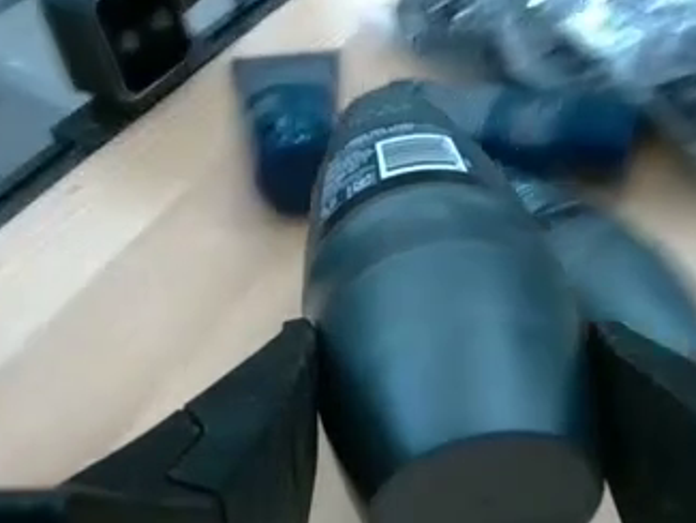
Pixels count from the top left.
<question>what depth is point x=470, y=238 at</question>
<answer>4.0 in.</answer>
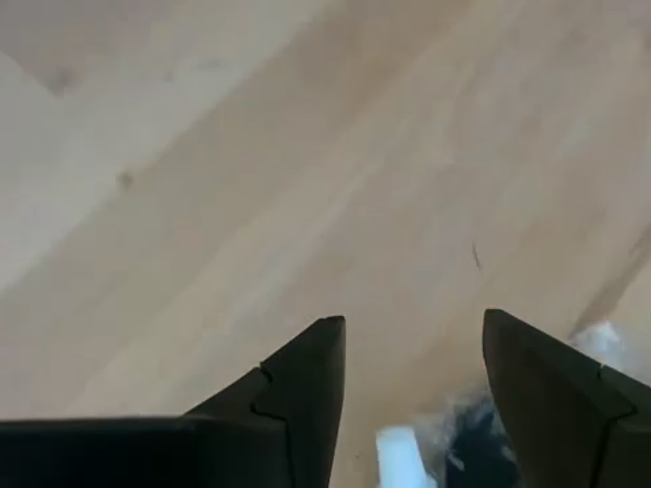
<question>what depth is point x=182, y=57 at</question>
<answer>7.7 in.</answer>
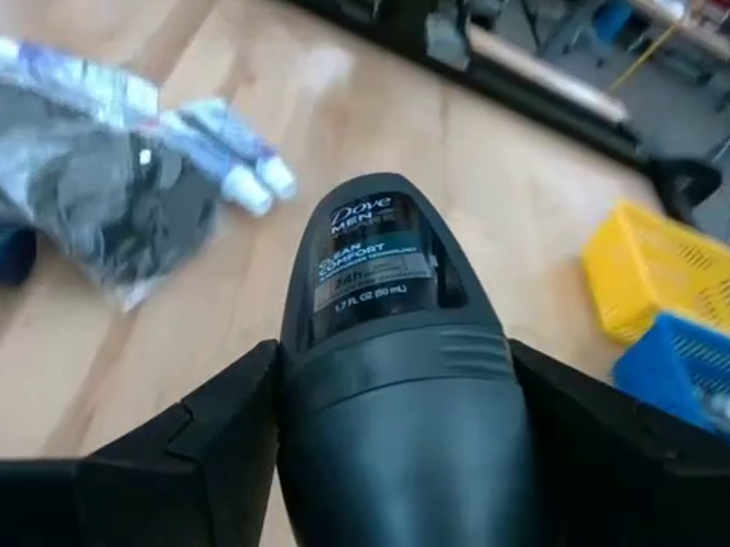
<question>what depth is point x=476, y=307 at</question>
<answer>3.4 in.</answer>
